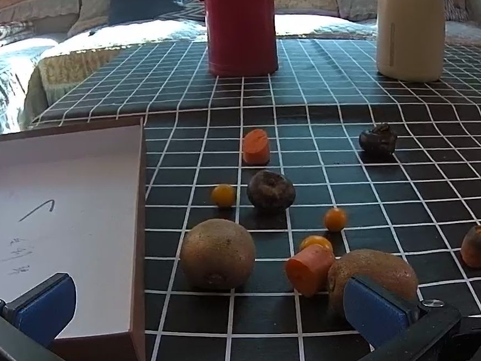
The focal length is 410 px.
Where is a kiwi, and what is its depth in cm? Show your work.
Position in the image: (218, 251)
Endpoints: (181, 251), (254, 257)
Apparent size = sqrt((254 - 181)^2 + (257 - 251)^2) = 73 px
Physical size: about 4.9 cm
Depth = focal length * physical size / apparent size = 410 * 4.9 / 73 = 27.5 cm
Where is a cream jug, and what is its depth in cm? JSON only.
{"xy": [410, 51], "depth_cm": 59.7}
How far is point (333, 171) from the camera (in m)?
0.416
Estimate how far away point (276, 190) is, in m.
0.349
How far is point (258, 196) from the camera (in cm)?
35.0
